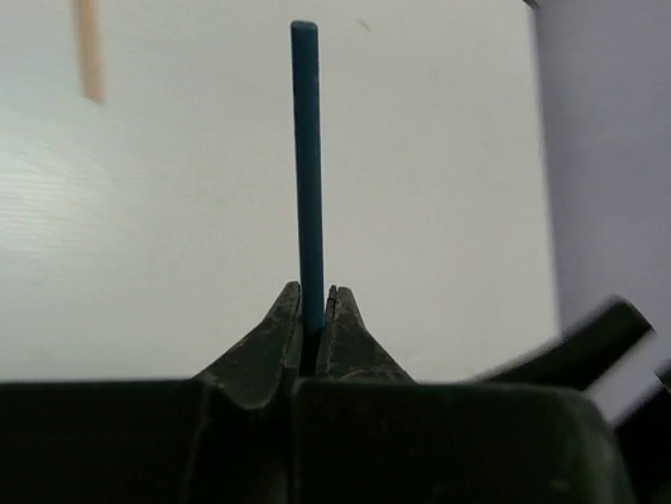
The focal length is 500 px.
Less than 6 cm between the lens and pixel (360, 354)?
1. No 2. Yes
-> 1
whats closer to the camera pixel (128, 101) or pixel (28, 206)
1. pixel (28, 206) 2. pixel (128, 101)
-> 1
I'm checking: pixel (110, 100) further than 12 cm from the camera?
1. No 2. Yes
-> 2
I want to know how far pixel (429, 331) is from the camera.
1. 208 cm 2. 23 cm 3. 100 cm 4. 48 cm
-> 4
